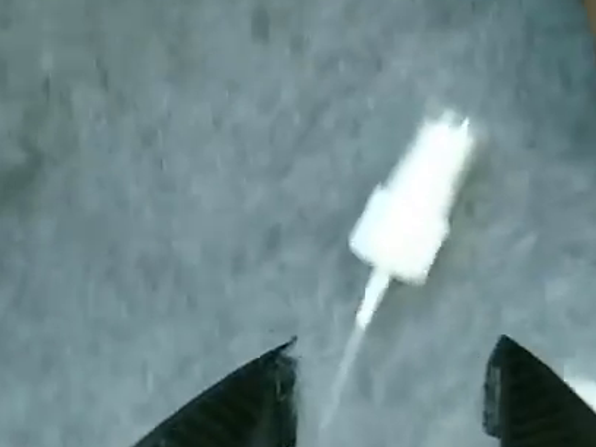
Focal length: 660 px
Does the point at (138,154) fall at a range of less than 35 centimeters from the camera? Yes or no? yes
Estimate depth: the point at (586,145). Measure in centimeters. 17.3 centimeters.
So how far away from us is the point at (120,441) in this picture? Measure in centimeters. Roughly 21.2 centimeters.
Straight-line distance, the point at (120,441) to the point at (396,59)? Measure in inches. Looks like 5.7 inches.
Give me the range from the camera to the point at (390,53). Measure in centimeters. Roughly 17.9 centimeters.
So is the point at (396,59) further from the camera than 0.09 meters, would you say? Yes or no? yes
